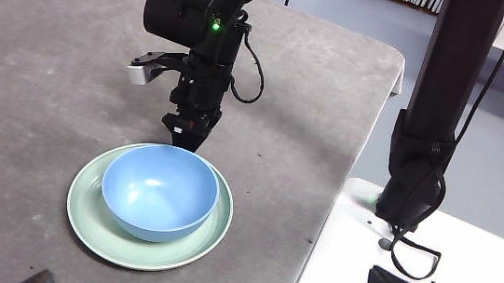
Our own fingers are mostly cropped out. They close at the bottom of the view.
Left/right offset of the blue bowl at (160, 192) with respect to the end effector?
Close to 7 cm left.
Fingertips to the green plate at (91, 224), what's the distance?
My estimate: 40 cm.
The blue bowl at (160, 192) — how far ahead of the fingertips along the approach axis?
Roughly 41 cm ahead of the tips.
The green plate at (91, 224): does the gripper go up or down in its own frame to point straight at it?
It's down.
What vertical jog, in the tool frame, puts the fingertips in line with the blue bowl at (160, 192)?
It's 14 cm down.
